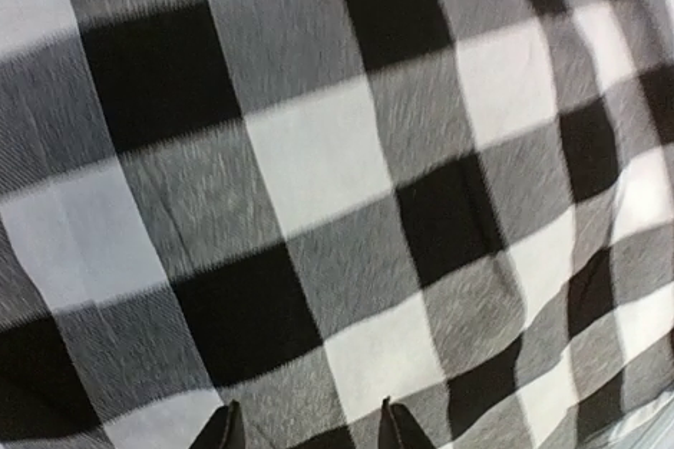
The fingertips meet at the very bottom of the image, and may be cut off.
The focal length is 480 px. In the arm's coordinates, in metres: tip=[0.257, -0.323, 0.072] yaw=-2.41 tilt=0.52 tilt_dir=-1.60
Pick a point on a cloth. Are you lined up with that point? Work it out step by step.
Cloth: at (296, 122)
Going straight down, the gripper lands at: (244, 335)
Offset right in the picture: about 0.018 m
Offset up in the picture: about 0.066 m
Picture right, in the arm's axes = (cos(yaw), sin(yaw)) = (cos(-2.41), sin(-2.41)) = (-0.744, -0.668)
Picture up, in the arm's axes = (-sin(yaw), cos(yaw)) = (0.668, -0.744)
Move = offset right * picture right + offset up * picture up = 0.018 * (-0.744, -0.668) + 0.066 * (0.668, -0.744) = (0.031, -0.061) m
Target = tip + move = (0.257, -0.323) + (0.031, -0.061) = (0.288, -0.384) m
Distance to move = sqrt(0.031^2 + (-0.061)^2) = 0.068 m
Lined up (within 0.02 m)? 0.068 >= 0.02, so no
